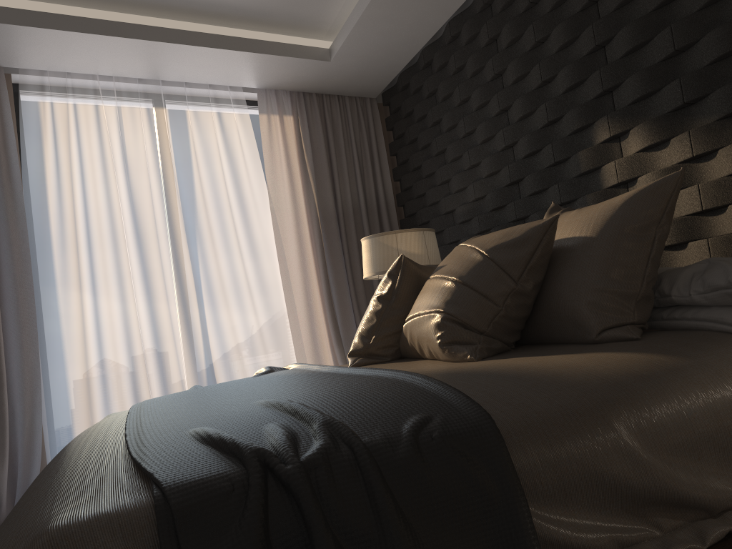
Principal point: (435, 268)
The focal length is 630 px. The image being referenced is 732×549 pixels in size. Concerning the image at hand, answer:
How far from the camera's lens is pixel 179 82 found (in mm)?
4167

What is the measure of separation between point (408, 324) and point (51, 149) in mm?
2850

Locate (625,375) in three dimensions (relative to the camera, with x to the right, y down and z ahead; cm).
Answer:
(42, 24, 138)

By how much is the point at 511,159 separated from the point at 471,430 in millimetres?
2492

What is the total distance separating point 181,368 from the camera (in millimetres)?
3982

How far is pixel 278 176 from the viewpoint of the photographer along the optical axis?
442cm

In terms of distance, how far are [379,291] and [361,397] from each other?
3.43 feet

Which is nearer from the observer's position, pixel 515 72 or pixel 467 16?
pixel 515 72

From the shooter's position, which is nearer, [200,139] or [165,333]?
[165,333]

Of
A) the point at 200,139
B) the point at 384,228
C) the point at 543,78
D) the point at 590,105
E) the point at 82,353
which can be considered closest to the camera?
the point at 590,105

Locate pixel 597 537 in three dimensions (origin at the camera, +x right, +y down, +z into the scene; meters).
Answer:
(0.29, 0.49, 1.14)

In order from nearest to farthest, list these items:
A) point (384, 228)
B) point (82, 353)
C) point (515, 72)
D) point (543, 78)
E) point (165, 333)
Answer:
1. point (543, 78)
2. point (515, 72)
3. point (82, 353)
4. point (165, 333)
5. point (384, 228)

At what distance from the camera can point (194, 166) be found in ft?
13.5

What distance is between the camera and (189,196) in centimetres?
414

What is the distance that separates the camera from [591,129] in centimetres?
280

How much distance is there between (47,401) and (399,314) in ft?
8.15

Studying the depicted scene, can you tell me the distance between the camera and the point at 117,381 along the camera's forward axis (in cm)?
373

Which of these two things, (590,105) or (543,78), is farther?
(543,78)

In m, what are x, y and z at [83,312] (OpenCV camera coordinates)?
(-2.07, 0.26, 3.71)

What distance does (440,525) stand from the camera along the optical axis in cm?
101

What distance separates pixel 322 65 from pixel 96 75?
54.3 inches

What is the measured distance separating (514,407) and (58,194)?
3.49m

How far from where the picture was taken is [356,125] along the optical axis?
192 inches
